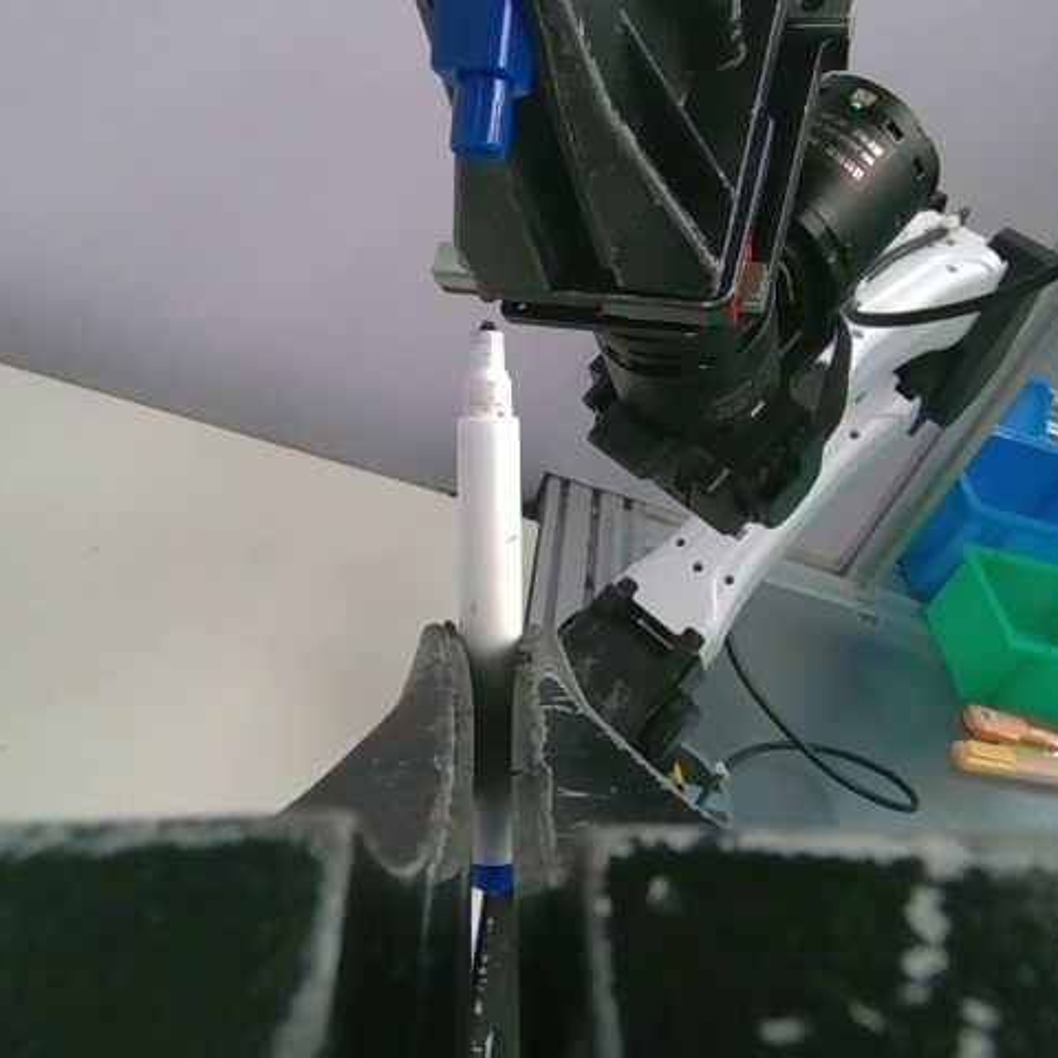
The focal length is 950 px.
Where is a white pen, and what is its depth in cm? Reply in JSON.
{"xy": [488, 424], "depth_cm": 13.6}
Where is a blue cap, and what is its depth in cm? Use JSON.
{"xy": [474, 71], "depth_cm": 13.8}
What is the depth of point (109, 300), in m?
0.793
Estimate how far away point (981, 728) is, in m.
0.736
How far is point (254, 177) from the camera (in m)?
0.716
